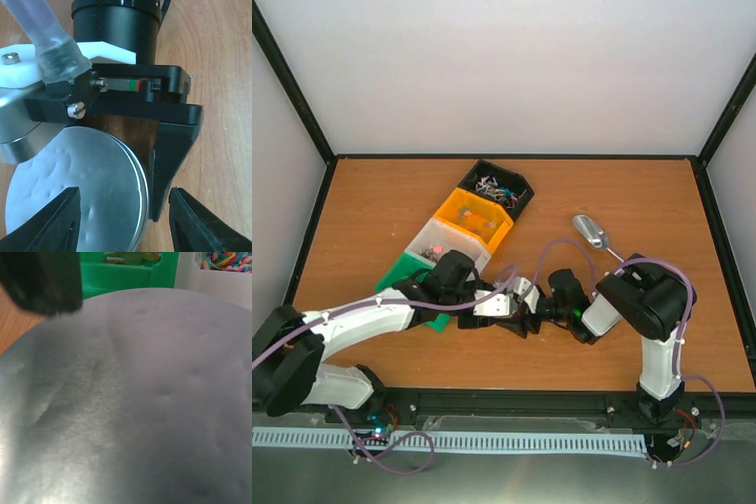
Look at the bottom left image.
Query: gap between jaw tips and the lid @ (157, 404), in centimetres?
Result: around 5.8 cm
